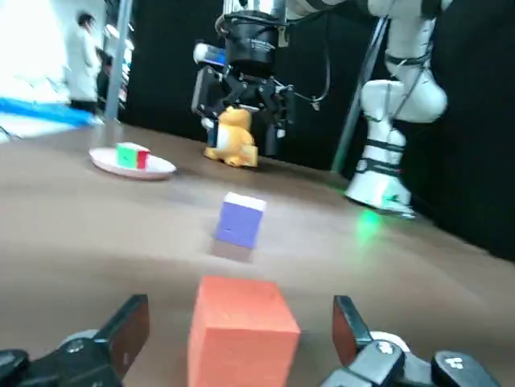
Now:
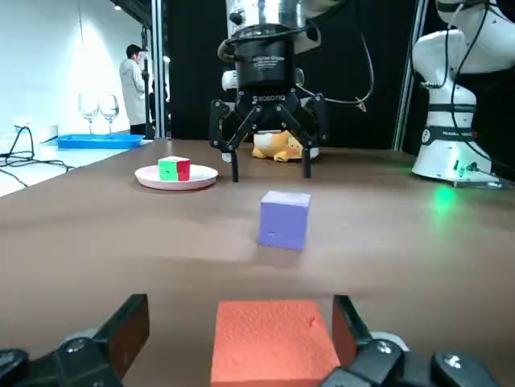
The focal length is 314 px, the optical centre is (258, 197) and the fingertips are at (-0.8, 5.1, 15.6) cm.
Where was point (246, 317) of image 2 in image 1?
[227, 286]
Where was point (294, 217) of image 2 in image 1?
[250, 218]
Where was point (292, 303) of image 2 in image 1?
[259, 283]
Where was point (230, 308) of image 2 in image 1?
[213, 280]
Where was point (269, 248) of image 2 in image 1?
[224, 243]
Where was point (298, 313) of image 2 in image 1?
[264, 290]
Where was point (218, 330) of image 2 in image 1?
[206, 295]
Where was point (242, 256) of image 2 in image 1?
[199, 248]
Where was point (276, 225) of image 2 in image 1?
[233, 223]
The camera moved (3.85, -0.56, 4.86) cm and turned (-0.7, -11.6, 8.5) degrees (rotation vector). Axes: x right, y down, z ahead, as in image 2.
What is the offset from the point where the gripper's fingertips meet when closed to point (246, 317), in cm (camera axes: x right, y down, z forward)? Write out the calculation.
In image 1: (227, 286)
Lens distortion: small
Without the rotation = (227, 286) rotated by (0.7, 11.6, -8.5) degrees = (304, 281)
Shift in x = 304 - 246 = 58 px
Pixels from centre = 304 - 258 = 46 px
Depth = (focal length · move right - pixels from centre · move ahead) / shift = (314 · 3.85 - 46 · 4.86) / 58 = (1208.9 - 223.56) / 58 = 985.34 / 58 = 17.0 cm
Right of the camera = (x - centre x) · depth / focal length = (246 - 258) · 17.0 / 314 = -0.6 cm
Down from the camera = (y - centre y) · depth / focal length = (317 - 197) · 17.0 / 314 = 6.5 cm
From the fingertips = (right, down, depth) - fingertips = (-0.6, 6.5, 17.0) - (-0.8, 5.1, 15.6) = (0.2, 1.4, 1.4) cm
Between the fingers? maybe
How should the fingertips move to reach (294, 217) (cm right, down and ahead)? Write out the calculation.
In image 1: (250, 218)
Lens distortion: small
Without the rotation = (250, 218) rotated by (0.7, 11.6, -8.5) degrees = (317, 211)
Shift in x = 317 - 294 = 23 px
Pixels from centre = 317 - 258 = 59 px
Depth = (focal length · move right - pixels from centre · move ahead) / shift = (314 · 3.85 - 59 · 4.86) / 23 = (1208.9 - 286.74) / 23 = 922.16 / 23 = 40.1 cm
Right of the camera = (x - centre x) · depth / focal length = (294 - 258) · 40.1 / 314 = 4.6 cm
Down from the camera = (y - centre y) · depth / focal length = (217 - 197) · 40.1 / 314 = 2.6 cm
From the fingertips = (right, down, depth) - fingertips = (4.6, 2.6, 40.1) - (-0.8, 5.1, 15.6) = (5.4, -2.5, 24.5) cm
Between the fingers? no
